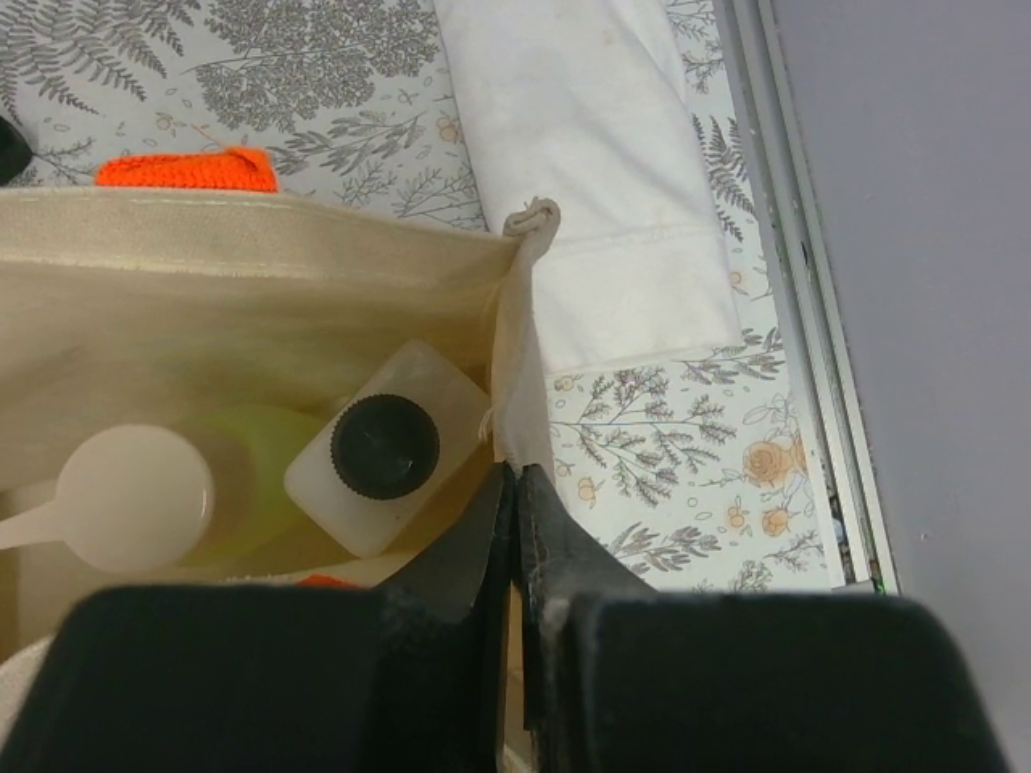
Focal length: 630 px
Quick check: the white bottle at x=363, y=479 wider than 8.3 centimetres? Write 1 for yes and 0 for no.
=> 0
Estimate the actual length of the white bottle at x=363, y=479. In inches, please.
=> around 2.9 inches
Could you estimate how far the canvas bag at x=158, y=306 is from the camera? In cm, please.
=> 19.8 centimetres, roughly.
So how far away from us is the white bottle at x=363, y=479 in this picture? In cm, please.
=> 21.2 centimetres from the camera.
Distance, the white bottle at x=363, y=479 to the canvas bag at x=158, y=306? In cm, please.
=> I'd say 8.5 centimetres.
